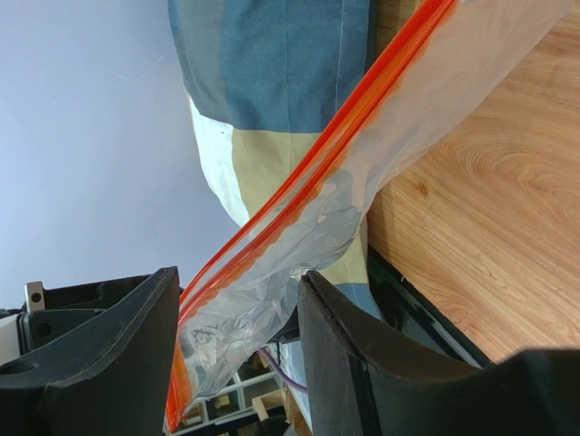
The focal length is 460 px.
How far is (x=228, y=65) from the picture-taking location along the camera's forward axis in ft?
1.455

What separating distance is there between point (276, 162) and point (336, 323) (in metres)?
0.388

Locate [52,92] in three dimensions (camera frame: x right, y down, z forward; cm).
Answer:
(-34.9, -18.5, 63.4)

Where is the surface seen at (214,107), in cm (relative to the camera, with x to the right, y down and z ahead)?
(-8.4, -12.1, 49.9)

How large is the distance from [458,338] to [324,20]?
323mm

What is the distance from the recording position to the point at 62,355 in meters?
0.071

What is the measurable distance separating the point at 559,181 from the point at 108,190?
0.639 m

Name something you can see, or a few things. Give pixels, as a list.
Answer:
- zipper [307,179]

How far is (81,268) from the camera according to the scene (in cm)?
78.6

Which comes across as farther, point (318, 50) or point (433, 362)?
point (318, 50)

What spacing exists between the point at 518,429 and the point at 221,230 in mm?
842

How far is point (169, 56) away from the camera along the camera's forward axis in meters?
0.680

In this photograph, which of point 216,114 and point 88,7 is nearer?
point 216,114

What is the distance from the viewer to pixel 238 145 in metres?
0.485

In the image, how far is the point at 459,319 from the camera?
0.448 meters

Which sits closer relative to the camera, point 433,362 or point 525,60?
point 433,362

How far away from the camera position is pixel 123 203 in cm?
76.0

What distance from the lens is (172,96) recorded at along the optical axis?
70.9cm
